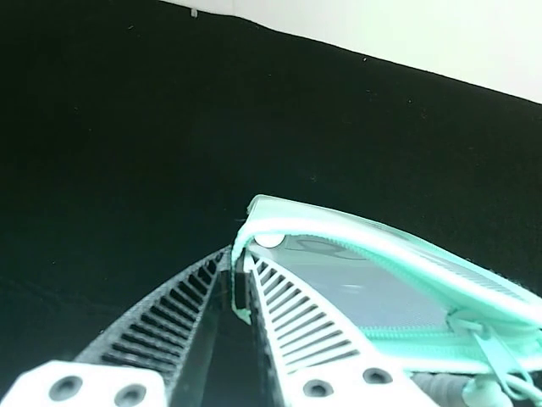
- pixel <377, 140> z distance from camera: 32.9 cm
- shallower of pixel <367, 378> and pixel <384, 114>: pixel <367, 378>
- pixel <74, 175> depth value: 29.2 cm
- closer one (pixel <23, 339>, pixel <423, 222>): pixel <23, 339>
- depth to pixel <179, 117>: 31.2 cm
